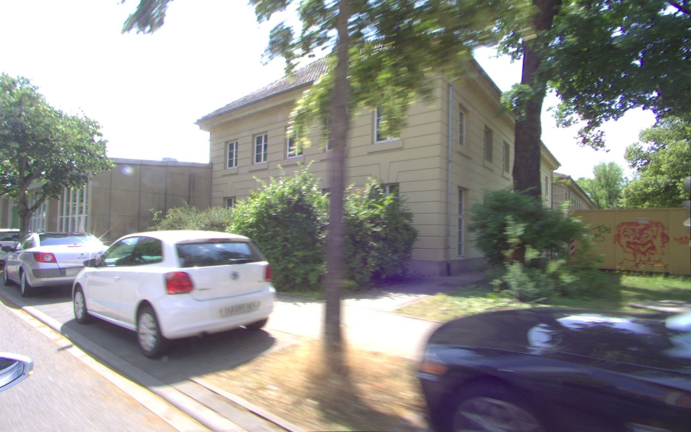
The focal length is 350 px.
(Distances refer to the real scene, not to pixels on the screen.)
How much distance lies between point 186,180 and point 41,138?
26.7ft

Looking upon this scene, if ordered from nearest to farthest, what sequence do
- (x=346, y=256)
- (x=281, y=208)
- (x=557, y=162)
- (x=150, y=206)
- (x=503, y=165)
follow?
(x=346, y=256), (x=281, y=208), (x=150, y=206), (x=503, y=165), (x=557, y=162)

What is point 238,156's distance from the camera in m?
19.7

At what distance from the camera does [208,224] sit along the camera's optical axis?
1185 centimetres

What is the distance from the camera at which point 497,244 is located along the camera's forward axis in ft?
32.5

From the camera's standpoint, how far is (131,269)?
4.60m

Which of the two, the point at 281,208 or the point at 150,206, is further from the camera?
the point at 150,206

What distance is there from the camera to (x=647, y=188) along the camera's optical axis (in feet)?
77.1

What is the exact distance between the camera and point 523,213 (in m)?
8.72

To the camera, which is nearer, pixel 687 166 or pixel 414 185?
pixel 414 185

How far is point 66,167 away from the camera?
11970 millimetres

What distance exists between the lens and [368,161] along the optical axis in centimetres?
1418

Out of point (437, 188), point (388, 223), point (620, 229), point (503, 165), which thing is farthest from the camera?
point (503, 165)

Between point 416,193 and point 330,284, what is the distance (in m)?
5.74

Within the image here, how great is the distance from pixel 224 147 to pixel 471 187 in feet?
45.9

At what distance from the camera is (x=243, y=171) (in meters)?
19.4

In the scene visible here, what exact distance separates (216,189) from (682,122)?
1181 inches

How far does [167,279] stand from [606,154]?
19.0 metres

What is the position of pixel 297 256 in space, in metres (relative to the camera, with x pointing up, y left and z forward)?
(-0.80, 1.22, 8.83)

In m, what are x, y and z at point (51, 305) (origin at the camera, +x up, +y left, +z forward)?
(-1.57, 5.84, 7.02)

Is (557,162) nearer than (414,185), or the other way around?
(414,185)

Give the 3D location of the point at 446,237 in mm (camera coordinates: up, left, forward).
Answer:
(-499, -3621, 12692)

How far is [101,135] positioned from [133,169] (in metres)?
4.18
